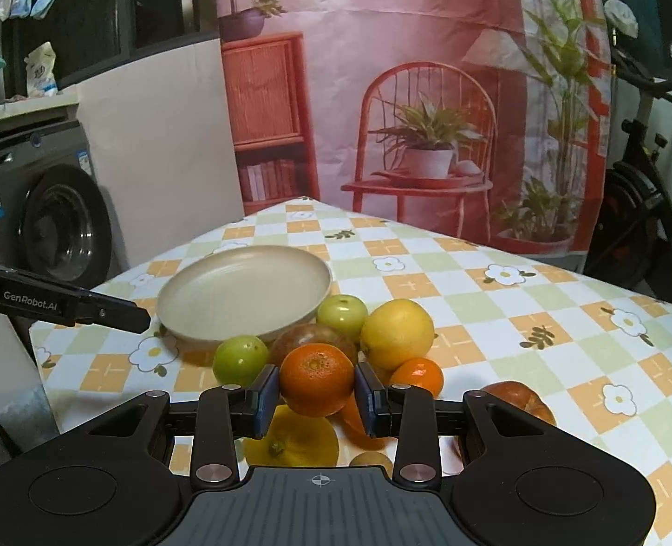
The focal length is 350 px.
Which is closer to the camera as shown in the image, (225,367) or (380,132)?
(225,367)

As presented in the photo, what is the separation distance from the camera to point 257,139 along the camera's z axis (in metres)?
0.844

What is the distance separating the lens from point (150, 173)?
1.133 metres

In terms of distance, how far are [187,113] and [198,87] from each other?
10.2 cm

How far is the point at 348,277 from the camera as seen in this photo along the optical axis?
425 millimetres

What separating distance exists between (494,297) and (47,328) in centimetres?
57.6

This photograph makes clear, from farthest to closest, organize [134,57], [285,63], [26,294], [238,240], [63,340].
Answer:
[134,57]
[285,63]
[238,240]
[63,340]
[26,294]

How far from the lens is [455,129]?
0.876m

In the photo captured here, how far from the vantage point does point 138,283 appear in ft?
1.436

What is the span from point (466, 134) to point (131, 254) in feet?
4.346

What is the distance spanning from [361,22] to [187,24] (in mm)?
764

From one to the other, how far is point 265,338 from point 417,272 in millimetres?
218

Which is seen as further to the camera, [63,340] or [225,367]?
[63,340]

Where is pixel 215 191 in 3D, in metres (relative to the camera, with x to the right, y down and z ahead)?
(-0.437, -0.302, 1.190)

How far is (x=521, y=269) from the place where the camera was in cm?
42.7

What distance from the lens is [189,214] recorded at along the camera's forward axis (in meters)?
1.225

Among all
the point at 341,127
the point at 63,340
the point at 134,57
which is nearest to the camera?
the point at 63,340

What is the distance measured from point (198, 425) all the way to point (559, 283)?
0.457 metres

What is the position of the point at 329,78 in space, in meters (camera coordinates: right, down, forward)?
(-0.011, -0.497, 0.788)

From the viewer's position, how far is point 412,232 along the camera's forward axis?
54.6 cm

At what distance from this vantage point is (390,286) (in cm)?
40.2

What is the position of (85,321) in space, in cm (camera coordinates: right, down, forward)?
(-15.1, 2.8, 16.8)

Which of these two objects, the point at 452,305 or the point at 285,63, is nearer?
the point at 452,305
